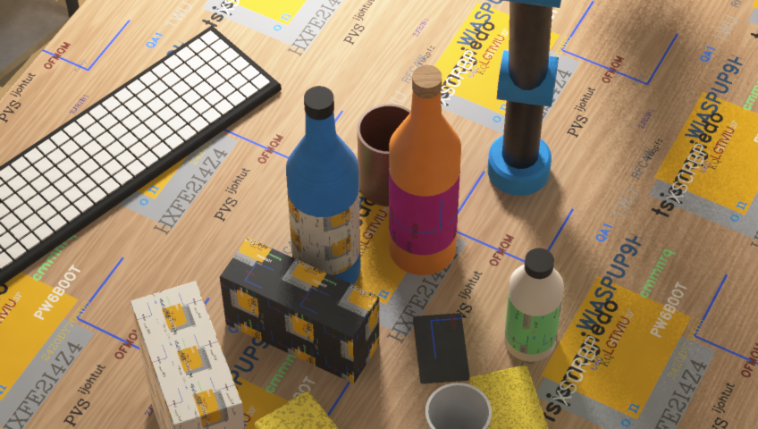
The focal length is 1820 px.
how far is it the bottle at pixel (534, 307) to the box at pixel (185, 362)
[meters] Leave out the unit.
0.38
how far apart point (722, 252) and point (590, 71)
[meters] Leave out the unit.
0.30
Range to the bottle at pixel (534, 307), in meters? Leave out the unit.
1.89
Ranking point (722, 252) and the box at pixel (185, 362) by distance from the camera, which comes out farther?
point (722, 252)
Quick one: depth of point (198, 323), in meters? Leave out the unit.
1.77
What depth does the camera see point (126, 120) at, in meters? Leave out the unit.
2.16
